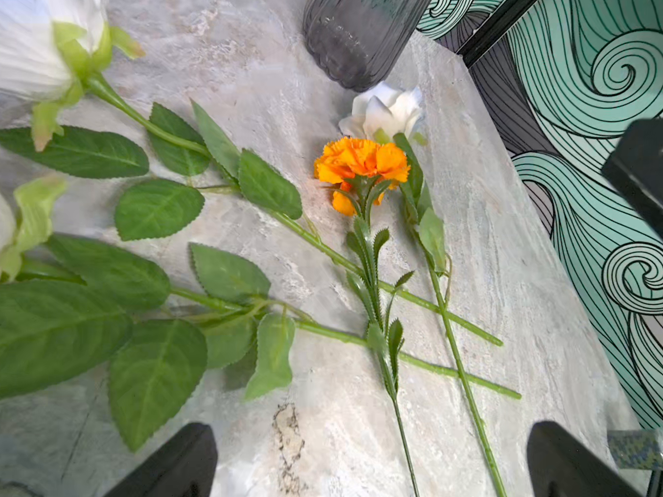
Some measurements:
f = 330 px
1. How much does the wrist need to advance for the fingertips to be even with the white rose at pixel [384, 108] (cm)? Tell me briefly.
24.7 centimetres from the fingertips.
2. Is the robot's tool lined up with the white rose at pixel [384, 108], allowing 4 centimetres of error? (yes/no)
no
